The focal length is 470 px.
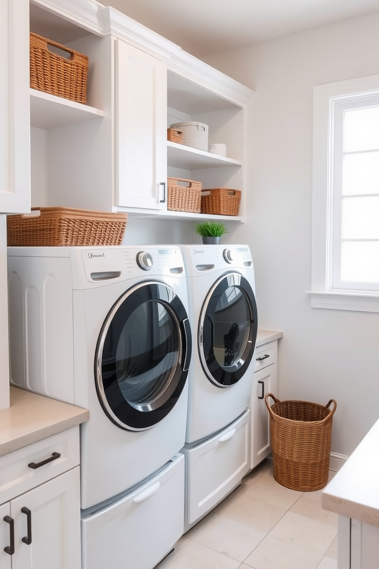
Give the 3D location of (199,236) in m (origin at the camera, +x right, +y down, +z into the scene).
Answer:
(0.07, -0.34, 3.25)

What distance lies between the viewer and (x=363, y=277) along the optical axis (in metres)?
2.79

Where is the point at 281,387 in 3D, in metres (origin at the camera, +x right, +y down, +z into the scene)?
(0.59, 0.66, 3.03)

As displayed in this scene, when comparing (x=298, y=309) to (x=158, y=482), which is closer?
(x=158, y=482)

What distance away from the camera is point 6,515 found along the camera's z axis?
1.32 metres

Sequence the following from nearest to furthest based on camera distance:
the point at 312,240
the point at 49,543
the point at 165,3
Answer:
the point at 49,543
the point at 165,3
the point at 312,240

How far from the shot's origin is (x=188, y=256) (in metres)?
2.06

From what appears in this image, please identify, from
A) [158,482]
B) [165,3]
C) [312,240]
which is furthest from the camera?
[312,240]

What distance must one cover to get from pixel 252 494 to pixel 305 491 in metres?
0.29

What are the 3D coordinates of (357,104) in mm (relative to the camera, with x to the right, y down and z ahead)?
(982, -1053, 2717)

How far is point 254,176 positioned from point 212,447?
1.69m

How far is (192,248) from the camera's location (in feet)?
6.85

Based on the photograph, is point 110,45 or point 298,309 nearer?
point 110,45

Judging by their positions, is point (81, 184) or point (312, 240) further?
point (312, 240)

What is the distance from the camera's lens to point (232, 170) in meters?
3.09

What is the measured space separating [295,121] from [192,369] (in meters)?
1.70

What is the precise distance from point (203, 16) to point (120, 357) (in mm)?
1984

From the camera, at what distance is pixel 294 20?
2631mm

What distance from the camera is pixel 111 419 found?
5.28ft

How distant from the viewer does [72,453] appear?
152 centimetres

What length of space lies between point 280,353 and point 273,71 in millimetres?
1783

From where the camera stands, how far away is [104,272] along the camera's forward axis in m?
1.58

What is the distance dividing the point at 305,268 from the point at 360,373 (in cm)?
68
